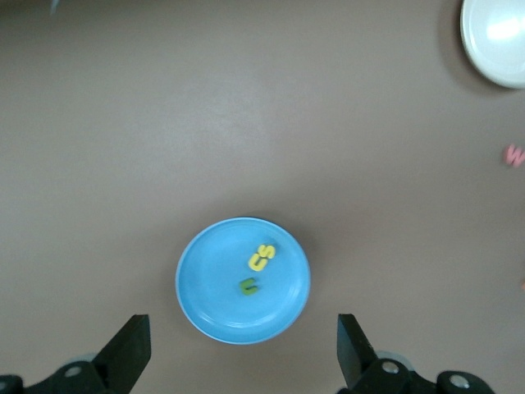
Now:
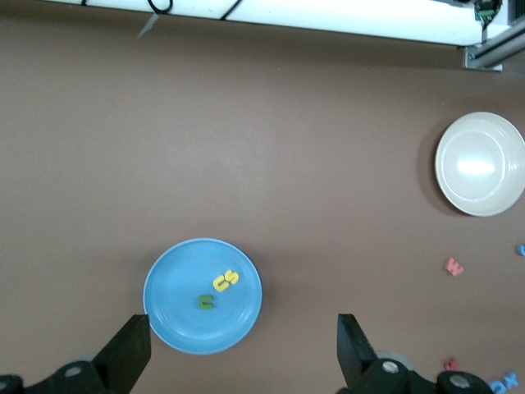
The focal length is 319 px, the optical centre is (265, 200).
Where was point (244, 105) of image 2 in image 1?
[211, 50]
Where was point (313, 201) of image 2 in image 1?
[329, 136]
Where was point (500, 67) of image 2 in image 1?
out of view
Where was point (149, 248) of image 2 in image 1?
[167, 251]
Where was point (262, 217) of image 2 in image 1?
[277, 175]
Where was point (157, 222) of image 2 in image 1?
[164, 220]
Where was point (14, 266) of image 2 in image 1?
[36, 317]
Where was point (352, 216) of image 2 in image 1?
[379, 137]
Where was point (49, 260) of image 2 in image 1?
[69, 299]
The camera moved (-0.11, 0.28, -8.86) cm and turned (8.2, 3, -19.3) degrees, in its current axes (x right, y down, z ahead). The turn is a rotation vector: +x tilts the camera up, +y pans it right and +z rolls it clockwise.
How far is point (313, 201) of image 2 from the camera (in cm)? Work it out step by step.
Match in image 1: (329, 136)
Lens distortion: small
Without the rotation = (329, 136) rotated by (-8.2, -3, 19.3) degrees = (321, 203)
Parallax in x = 321 - 313 = 8 px, too small to triangulate
Depth ~ 58.3 cm
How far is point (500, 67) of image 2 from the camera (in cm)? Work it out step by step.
Match in image 1: out of view, so can't triangulate
Depth ~ 62.1 cm
